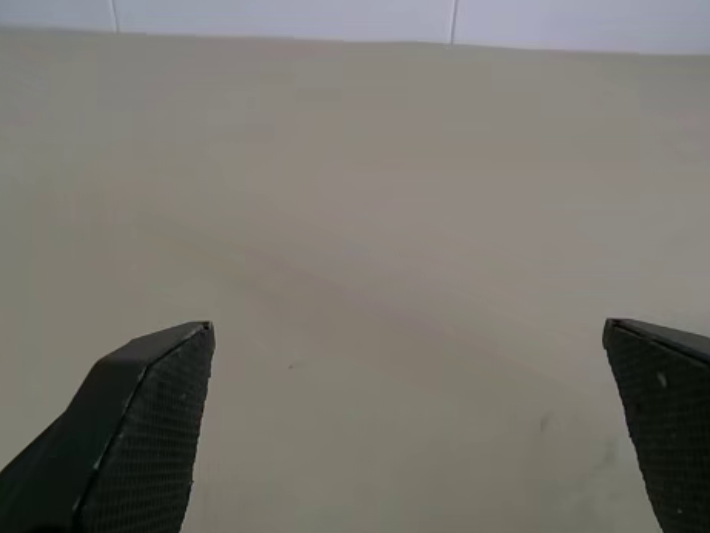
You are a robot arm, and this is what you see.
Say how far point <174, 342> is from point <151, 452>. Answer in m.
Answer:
0.018 metres
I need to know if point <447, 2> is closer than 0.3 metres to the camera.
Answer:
No
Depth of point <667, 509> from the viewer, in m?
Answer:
0.082 metres
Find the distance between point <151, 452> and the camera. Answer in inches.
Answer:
2.9 inches
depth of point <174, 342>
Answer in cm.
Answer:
8.7 centimetres
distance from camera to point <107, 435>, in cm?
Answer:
6.4 centimetres
